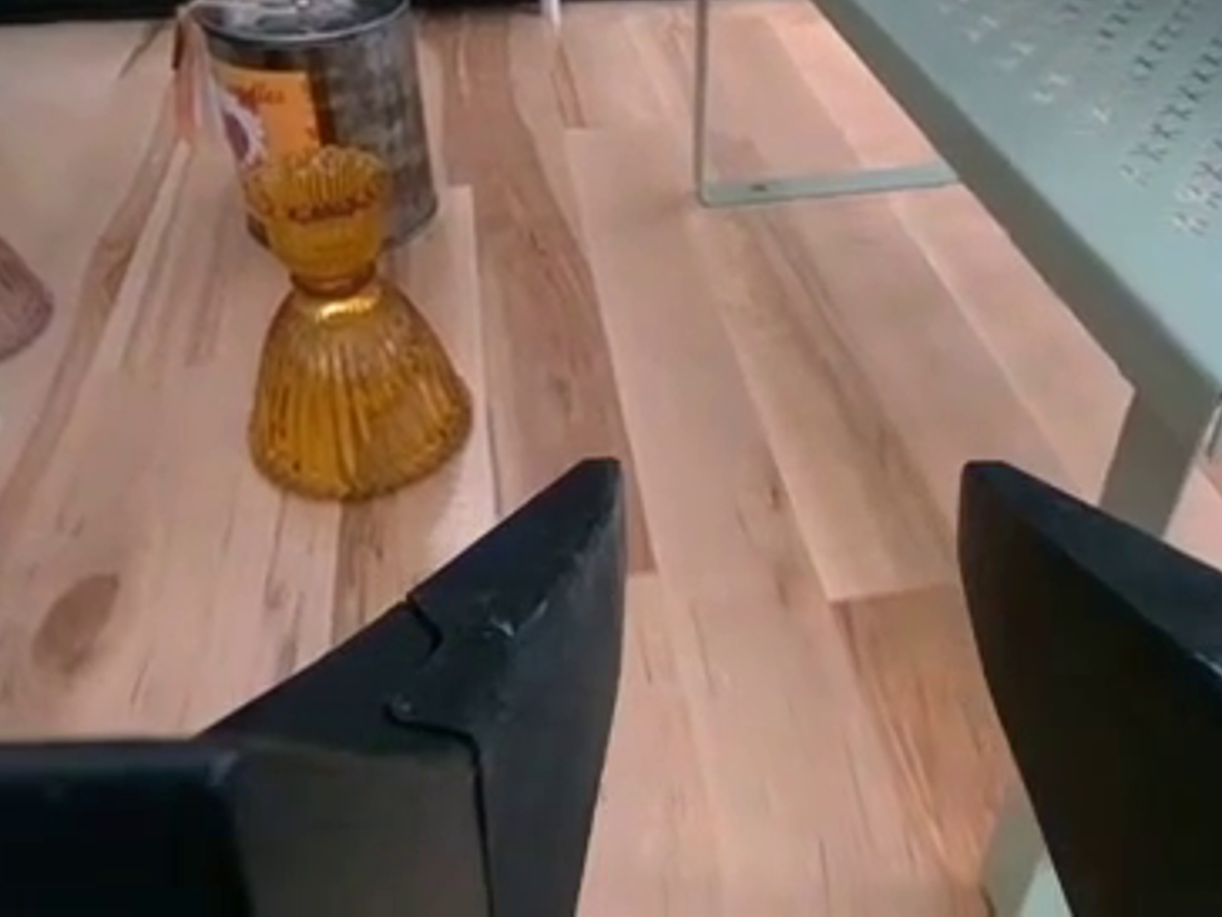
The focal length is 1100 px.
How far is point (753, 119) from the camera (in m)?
0.546
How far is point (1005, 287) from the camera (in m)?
0.434
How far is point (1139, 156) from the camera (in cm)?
19.2
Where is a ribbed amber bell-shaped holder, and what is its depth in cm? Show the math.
Pixel: (364, 401)
Endpoints: (353, 152), (362, 497)
Size in pixels = sqrt((362 - 353)^2 + (497 - 152)^2) = 345 px
Real size ≈ 10.2 cm
Depth = focal length * real size / size in pixels = 1100 * 10.2 / 345 = 32.5 cm
